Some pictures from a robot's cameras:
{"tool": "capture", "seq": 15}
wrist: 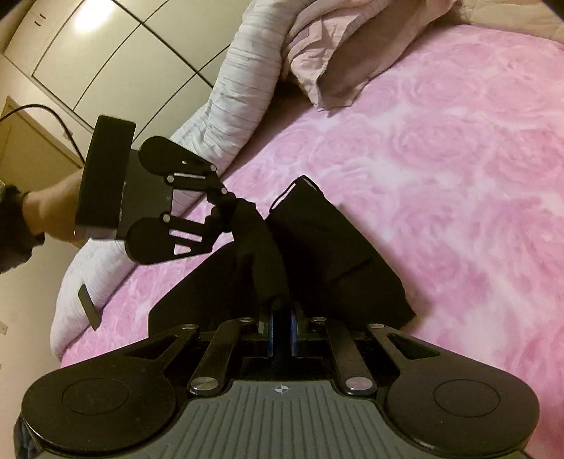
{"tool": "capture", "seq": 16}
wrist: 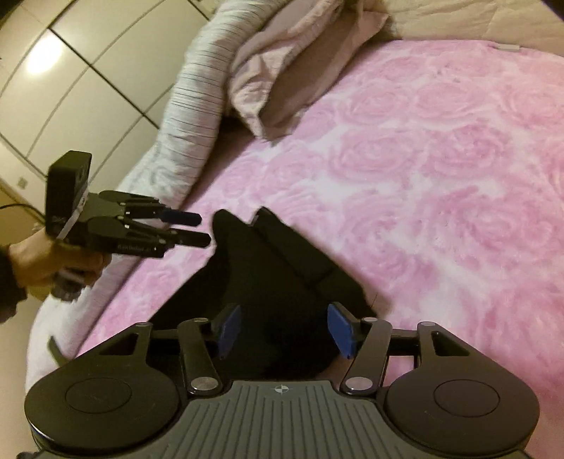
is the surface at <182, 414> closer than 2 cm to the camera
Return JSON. {"answer": false}
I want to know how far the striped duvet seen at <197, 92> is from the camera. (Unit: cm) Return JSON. {"answer_cm": 45.1}
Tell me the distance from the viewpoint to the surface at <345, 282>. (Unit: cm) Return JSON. {"answer_cm": 20.8}
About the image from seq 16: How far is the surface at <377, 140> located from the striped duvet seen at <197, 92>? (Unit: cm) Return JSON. {"answer_cm": 36.8}
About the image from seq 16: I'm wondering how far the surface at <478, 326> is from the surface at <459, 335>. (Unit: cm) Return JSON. {"answer_cm": 1.6}
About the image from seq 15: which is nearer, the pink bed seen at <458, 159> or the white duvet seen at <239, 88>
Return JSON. {"answer": "pink bed"}
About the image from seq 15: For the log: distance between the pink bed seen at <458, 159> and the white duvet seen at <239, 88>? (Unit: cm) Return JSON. {"answer_cm": 41.7}
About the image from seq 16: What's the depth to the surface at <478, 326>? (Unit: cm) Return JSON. {"answer_cm": 13.9}
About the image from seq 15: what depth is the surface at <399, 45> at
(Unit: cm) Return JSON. {"answer_cm": 35.8}
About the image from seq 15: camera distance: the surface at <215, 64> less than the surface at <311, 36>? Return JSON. {"answer": false}
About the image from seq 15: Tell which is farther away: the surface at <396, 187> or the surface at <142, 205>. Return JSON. {"answer": "surface at <396, 187>"}
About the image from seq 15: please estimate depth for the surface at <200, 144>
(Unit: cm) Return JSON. {"answer_cm": 52.7}
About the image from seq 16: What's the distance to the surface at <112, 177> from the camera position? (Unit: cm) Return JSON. {"answer_cm": 158.1}
